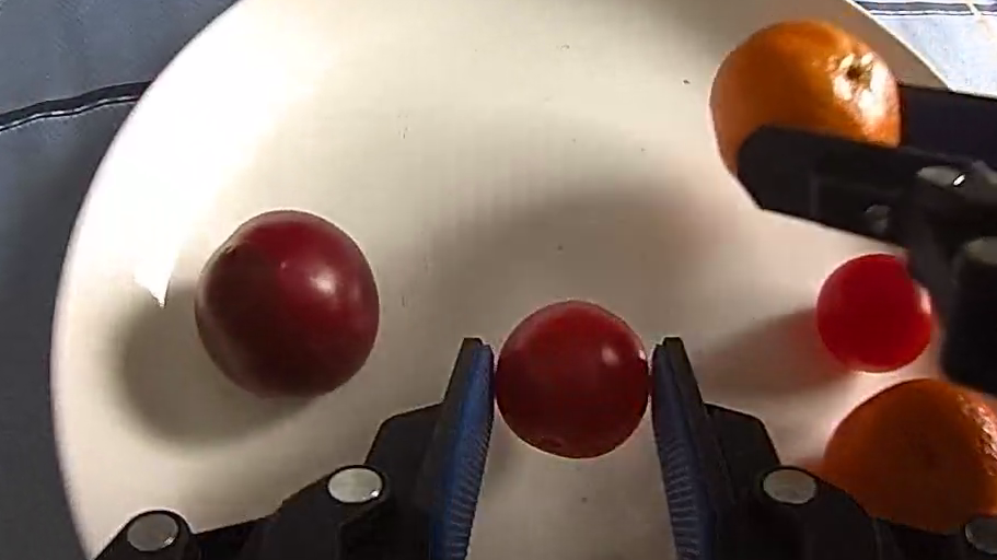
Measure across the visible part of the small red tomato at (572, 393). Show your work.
Physical span ≈ 3.0 cm
Edge pixels: (572, 301), (572, 458)
Span in the image = 458 - 301 = 157 px
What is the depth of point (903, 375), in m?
0.17
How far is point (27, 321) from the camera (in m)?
0.14
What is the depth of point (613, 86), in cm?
20.2
